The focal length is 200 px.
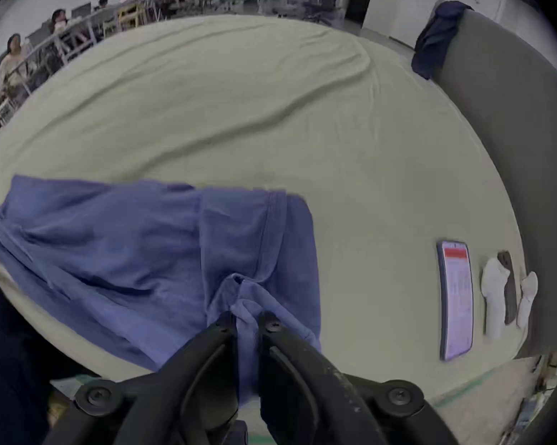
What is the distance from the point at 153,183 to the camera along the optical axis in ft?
0.645

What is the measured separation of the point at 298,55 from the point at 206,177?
0.443 m

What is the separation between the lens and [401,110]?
0.356 m

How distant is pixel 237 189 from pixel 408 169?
0.257 meters

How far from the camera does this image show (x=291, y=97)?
0.984 ft

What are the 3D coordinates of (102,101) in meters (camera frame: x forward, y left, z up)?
(0.260, 0.356, 0.260)

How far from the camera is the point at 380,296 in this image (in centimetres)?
18.5

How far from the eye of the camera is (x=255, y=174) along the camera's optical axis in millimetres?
220

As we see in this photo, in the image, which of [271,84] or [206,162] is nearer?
[206,162]

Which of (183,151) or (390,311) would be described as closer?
(390,311)

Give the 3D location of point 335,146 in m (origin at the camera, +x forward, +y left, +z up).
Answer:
(0.260, -0.080, 0.103)

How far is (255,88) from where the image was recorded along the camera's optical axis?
0.989 feet

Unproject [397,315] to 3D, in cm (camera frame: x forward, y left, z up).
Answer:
(18.4, -13.3, -9.8)

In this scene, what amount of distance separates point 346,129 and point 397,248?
0.616 ft

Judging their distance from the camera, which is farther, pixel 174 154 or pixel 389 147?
pixel 389 147

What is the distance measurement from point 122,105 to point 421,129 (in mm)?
595

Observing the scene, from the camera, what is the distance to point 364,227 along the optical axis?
213 millimetres

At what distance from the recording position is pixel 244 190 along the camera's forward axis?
208 millimetres

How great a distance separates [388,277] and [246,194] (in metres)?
0.174

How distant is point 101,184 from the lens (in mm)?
184

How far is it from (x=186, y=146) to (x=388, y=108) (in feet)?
1.288
